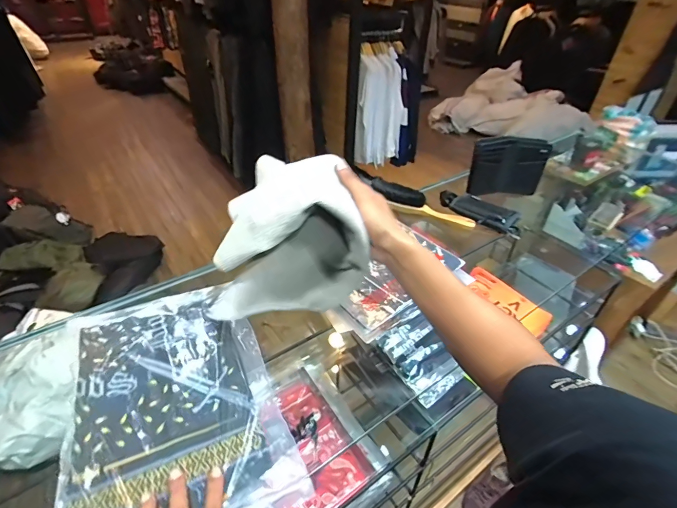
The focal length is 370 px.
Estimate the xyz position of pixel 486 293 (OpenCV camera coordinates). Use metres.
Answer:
(0.466, 0.125, 1.157)

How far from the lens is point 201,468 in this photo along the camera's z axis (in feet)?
1.304

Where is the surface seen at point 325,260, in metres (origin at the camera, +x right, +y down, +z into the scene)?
(-0.019, 0.009, 0.526)

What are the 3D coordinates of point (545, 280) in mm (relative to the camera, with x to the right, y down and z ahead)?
(740, 95, 1313)

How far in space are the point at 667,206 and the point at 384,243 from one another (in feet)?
4.687

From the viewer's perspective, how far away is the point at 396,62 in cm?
262.1

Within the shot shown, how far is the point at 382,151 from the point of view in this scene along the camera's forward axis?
2.870 metres

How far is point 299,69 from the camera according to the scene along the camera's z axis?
225.4 centimetres

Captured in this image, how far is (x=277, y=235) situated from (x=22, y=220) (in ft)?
7.587

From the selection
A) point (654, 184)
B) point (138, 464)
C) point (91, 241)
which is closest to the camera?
point (138, 464)

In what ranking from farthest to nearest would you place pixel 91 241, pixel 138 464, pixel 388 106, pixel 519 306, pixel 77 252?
pixel 388 106, pixel 91 241, pixel 77 252, pixel 519 306, pixel 138 464

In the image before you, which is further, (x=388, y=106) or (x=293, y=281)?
(x=388, y=106)

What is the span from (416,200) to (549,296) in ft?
2.707

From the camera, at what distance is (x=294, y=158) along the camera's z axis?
8.565 ft

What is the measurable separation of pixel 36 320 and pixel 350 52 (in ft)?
7.649

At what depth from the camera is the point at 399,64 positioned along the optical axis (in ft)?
8.638

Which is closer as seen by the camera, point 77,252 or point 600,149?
point 600,149

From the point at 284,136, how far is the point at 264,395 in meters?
2.303

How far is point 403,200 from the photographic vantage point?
81.1 cm

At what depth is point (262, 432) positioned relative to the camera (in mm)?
426

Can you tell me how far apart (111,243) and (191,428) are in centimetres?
236.2

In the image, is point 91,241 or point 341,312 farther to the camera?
point 91,241

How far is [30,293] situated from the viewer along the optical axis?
6.381ft
